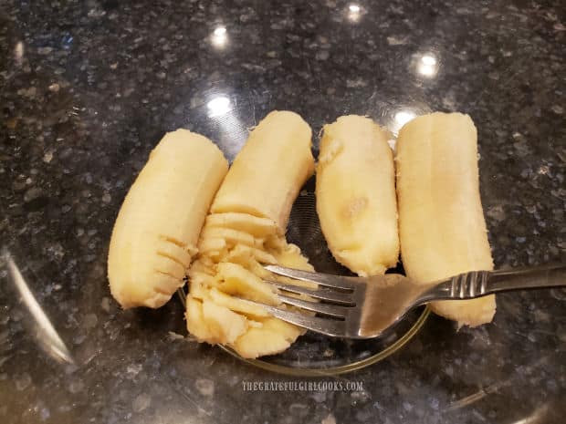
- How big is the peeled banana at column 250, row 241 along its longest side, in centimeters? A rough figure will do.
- 10 centimeters
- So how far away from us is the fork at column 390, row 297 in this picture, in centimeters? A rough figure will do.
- 33 centimeters
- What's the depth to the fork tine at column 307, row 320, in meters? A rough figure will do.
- 0.33 meters
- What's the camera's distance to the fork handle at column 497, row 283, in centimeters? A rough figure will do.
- 31 centimeters
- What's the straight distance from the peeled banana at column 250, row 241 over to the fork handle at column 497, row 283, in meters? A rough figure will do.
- 0.10 meters
